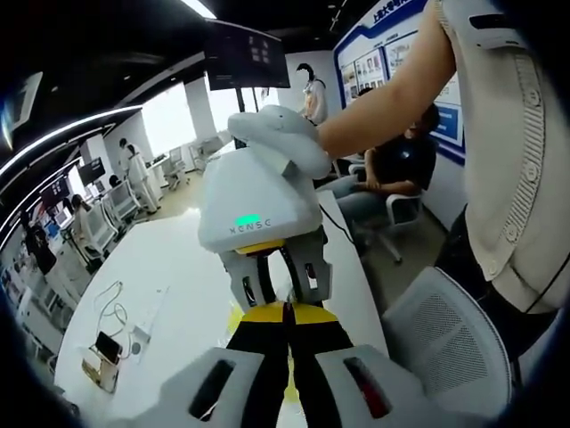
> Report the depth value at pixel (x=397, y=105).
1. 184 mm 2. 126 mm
1.
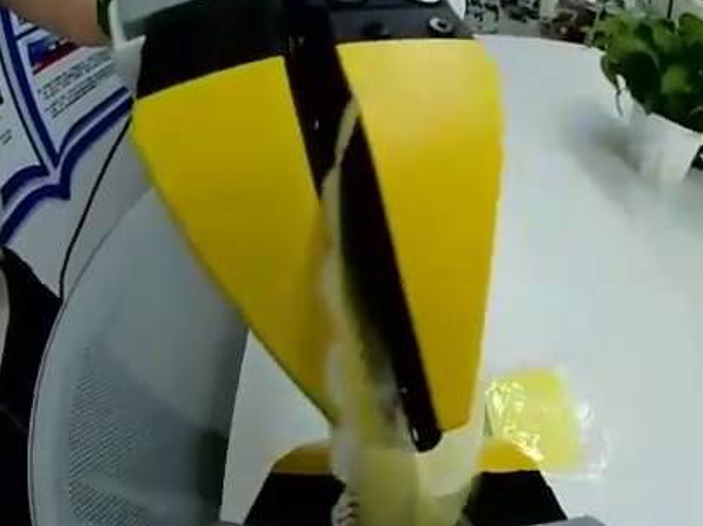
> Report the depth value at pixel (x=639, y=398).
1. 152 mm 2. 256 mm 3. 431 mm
2.
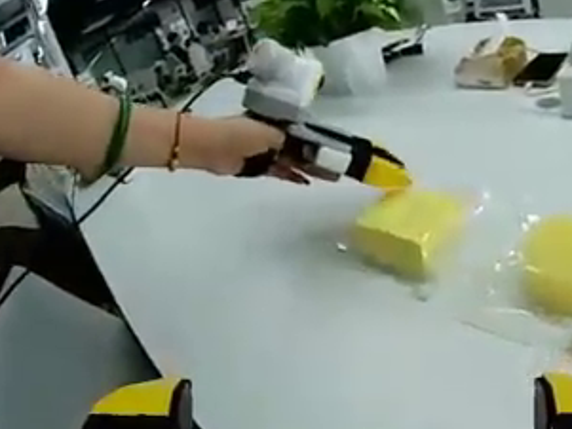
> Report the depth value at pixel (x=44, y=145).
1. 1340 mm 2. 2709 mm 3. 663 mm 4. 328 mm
4.
